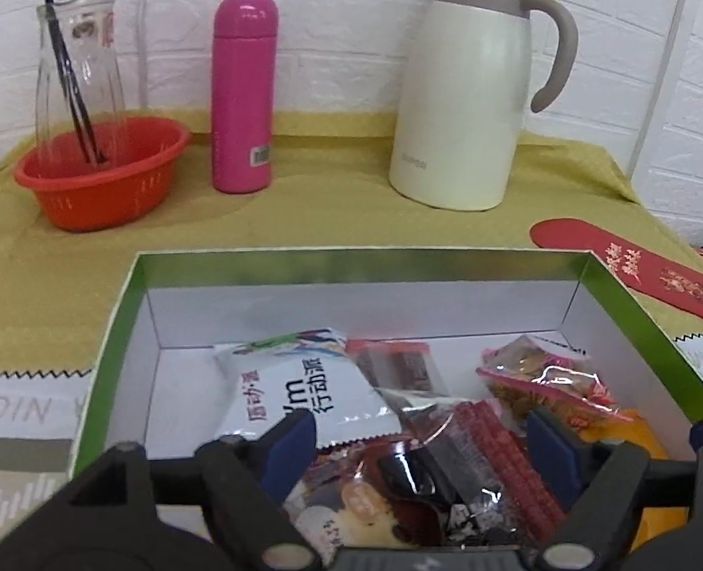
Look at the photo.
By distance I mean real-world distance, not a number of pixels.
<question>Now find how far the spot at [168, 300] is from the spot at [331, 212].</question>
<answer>0.226 m</answer>
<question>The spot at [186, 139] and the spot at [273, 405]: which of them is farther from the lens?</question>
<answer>the spot at [186, 139]</answer>
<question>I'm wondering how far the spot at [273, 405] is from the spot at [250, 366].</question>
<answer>0.028 m</answer>
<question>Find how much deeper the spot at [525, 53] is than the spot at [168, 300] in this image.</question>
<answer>0.145 m</answer>
